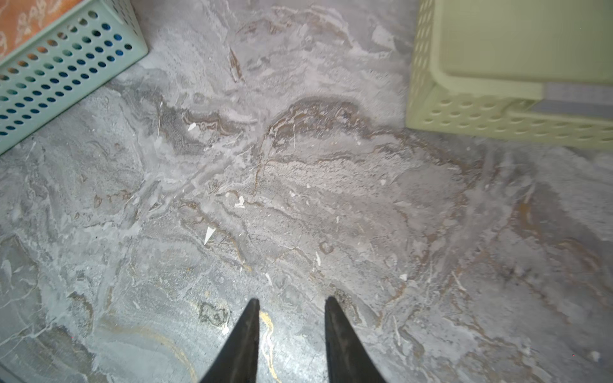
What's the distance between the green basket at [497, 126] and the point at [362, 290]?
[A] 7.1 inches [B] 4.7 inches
A
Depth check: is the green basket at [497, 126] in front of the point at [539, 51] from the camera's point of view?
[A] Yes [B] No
A
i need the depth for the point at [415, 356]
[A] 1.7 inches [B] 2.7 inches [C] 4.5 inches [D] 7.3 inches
D
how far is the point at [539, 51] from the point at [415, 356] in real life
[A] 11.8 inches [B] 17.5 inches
A
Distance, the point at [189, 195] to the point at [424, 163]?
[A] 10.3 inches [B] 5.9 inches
A
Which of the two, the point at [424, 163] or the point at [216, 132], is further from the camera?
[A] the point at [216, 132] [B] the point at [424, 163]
A
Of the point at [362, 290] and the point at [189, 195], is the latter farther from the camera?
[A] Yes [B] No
A
